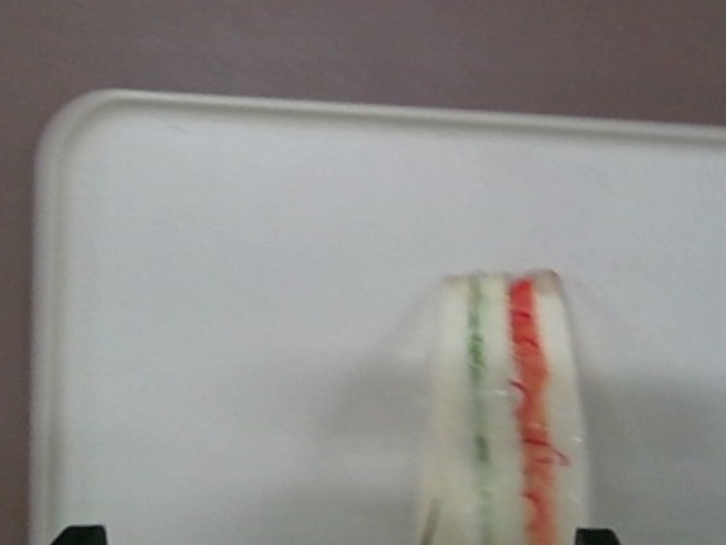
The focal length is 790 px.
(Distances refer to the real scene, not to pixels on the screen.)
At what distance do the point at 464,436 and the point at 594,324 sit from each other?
8.1 centimetres

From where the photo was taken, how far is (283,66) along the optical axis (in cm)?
33.2

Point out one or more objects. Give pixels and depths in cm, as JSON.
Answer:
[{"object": "tray", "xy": [157, 299], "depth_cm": 34.3}, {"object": "sandwich", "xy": [499, 468], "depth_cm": 27.7}]

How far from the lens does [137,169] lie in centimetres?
33.9

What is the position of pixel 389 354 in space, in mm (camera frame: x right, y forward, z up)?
(12, 335, -35)

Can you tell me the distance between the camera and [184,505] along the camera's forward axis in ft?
1.142

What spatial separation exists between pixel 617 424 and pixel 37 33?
29.5 centimetres

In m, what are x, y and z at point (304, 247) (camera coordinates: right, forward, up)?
(-0.024, 0.335, 0.011)

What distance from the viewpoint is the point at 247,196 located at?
1.103ft

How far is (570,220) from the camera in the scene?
325 millimetres

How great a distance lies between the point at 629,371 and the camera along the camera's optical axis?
326 millimetres

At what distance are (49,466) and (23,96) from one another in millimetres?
160

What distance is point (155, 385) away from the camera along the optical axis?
345 millimetres

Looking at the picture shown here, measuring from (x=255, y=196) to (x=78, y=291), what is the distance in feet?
0.287

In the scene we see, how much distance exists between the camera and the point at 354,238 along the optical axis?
333 mm
